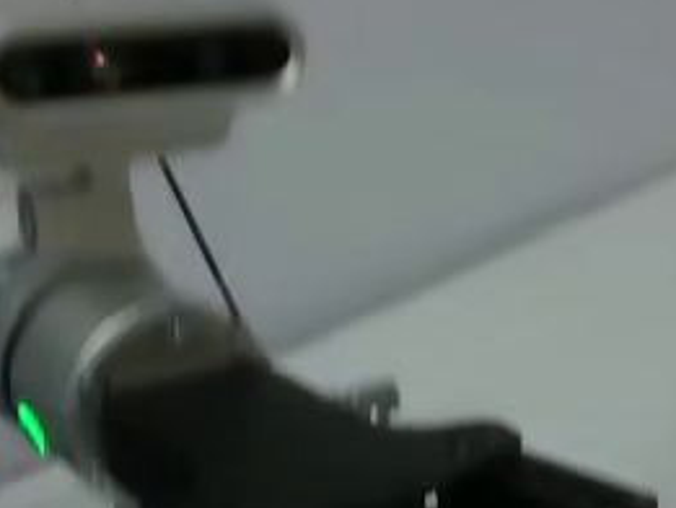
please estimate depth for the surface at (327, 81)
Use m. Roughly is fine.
0.83 m
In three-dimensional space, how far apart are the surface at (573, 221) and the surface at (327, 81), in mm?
155 mm
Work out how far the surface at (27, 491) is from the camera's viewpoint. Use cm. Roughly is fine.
80 cm
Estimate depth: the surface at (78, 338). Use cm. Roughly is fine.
41 cm
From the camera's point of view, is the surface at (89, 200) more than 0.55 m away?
no
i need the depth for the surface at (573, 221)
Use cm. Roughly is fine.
86 cm
